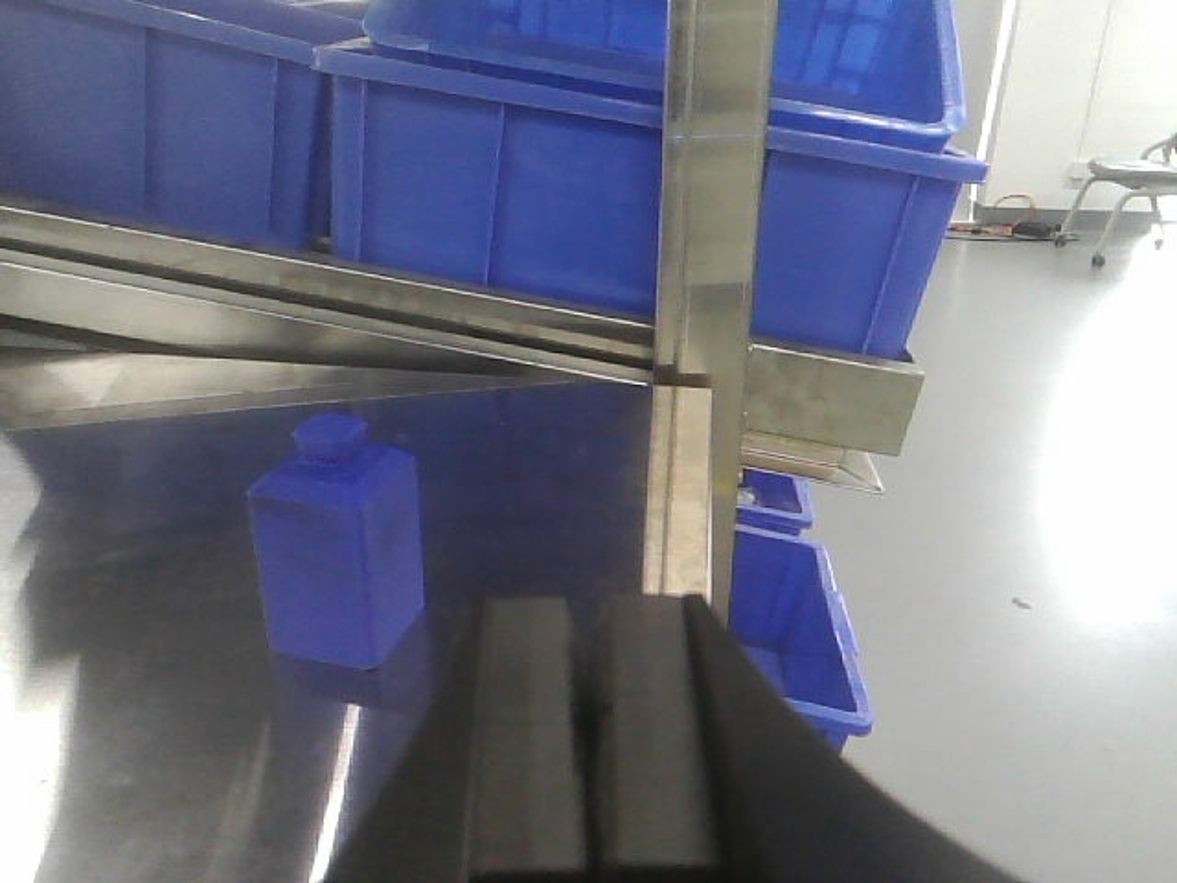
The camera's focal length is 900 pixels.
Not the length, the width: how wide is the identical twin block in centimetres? 6.0
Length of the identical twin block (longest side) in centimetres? 9.5
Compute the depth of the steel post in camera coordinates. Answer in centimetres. 58.9
